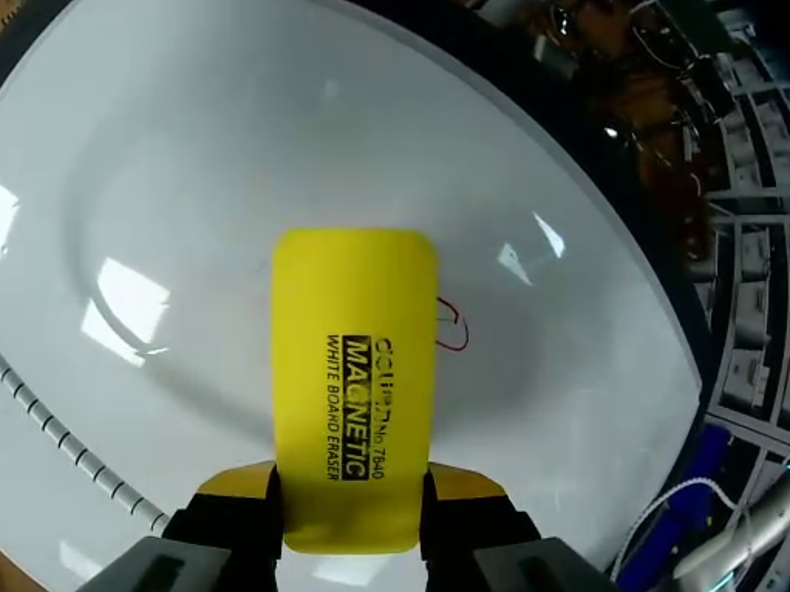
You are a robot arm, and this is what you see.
Prompt: If the red scribble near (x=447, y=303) and the yellow eraser were towed in a line straight toward the camera, would the yellow eraser be in front?
Response: Yes.

Prompt: Pulled directly away from the camera, would the yellow eraser lead the way ahead of the red scribble?
Response: No.

